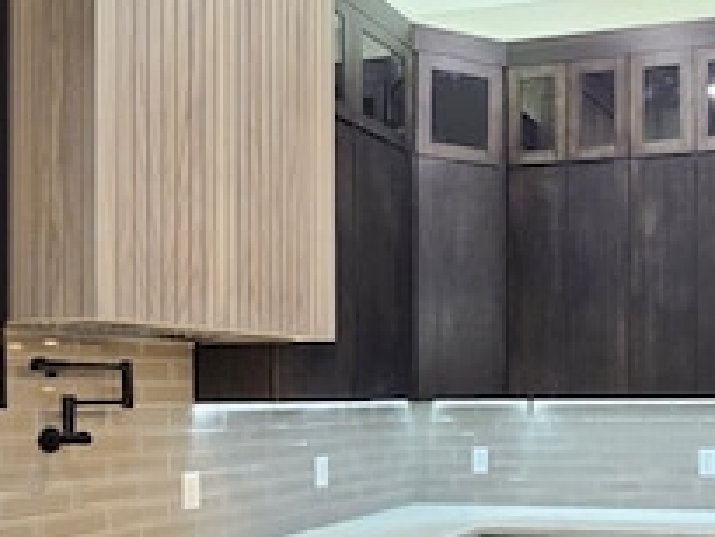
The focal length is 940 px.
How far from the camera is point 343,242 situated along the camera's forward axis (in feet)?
11.2

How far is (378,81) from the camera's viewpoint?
370cm

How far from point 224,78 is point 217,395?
991mm

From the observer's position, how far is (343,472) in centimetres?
385

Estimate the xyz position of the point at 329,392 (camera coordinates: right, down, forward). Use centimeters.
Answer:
(-7, 42, 330)

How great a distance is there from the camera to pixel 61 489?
2770 millimetres

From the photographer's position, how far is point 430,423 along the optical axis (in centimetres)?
438

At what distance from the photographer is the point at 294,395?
319 centimetres

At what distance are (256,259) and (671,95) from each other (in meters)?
1.80

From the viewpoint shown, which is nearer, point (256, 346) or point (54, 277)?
point (54, 277)

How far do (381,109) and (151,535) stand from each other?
1.69 metres

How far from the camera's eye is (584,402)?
397 cm

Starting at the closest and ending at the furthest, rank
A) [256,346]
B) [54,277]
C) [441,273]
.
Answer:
[54,277] → [256,346] → [441,273]

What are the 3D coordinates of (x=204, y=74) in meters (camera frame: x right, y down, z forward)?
(-0.35, -0.48, 2.72)

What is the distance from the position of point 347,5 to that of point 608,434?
77.2 inches

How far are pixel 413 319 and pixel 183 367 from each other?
36.5 inches

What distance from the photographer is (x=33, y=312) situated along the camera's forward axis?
7.85ft

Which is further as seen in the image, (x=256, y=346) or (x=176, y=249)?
(x=256, y=346)

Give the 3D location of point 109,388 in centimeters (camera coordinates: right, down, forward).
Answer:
(-64, 35, 293)

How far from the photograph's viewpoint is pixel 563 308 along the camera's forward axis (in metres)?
3.81

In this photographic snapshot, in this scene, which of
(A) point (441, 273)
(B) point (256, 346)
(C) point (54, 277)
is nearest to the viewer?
(C) point (54, 277)

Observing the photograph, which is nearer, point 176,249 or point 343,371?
point 176,249

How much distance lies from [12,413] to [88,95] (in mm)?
836
